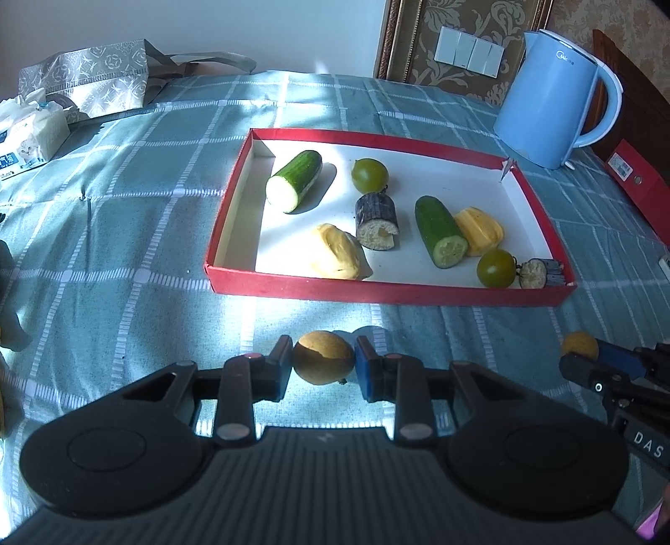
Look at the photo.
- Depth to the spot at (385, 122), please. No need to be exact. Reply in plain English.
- Roughly 411 mm from the viewpoint.
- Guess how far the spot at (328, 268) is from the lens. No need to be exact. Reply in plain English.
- Close to 216 mm.
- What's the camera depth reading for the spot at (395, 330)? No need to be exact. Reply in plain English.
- It's roughly 216 mm from the lens.
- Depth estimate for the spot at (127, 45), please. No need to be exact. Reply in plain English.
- Roughly 310 mm.
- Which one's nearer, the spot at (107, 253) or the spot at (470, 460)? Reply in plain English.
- Closer: the spot at (470, 460)
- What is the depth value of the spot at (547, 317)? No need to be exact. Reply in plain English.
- It's 234 mm away.
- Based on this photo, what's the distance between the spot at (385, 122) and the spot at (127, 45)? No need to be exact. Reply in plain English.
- Approximately 415 mm.
